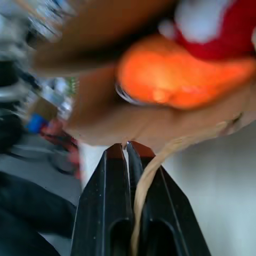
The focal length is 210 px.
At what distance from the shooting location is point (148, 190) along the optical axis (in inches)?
2.45

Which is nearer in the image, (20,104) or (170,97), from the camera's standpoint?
(170,97)

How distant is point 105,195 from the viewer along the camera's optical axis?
0.060 m

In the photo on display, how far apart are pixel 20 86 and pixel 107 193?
0.864ft

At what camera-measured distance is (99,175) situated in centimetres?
6.7

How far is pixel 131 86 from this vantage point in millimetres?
161

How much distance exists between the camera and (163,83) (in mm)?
150

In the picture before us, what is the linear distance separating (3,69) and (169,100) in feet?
0.685

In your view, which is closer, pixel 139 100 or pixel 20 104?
pixel 139 100

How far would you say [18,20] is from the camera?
0.669 feet

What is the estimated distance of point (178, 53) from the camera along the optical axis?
15.2cm

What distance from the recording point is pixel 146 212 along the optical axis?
0.188ft

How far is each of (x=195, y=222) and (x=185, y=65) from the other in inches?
4.53

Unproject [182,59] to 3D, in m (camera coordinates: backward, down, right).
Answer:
(-0.150, -0.048, 0.038)

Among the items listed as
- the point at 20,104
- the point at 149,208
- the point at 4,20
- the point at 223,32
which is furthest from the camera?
the point at 20,104

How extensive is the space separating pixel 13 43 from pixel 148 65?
0.164m

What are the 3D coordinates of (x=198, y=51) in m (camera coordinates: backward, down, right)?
(-0.143, -0.051, 0.046)
